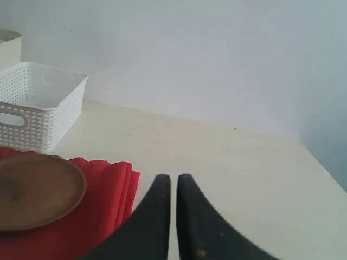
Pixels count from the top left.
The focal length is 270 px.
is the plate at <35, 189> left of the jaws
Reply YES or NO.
YES
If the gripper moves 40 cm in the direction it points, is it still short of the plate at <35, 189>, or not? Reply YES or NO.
NO
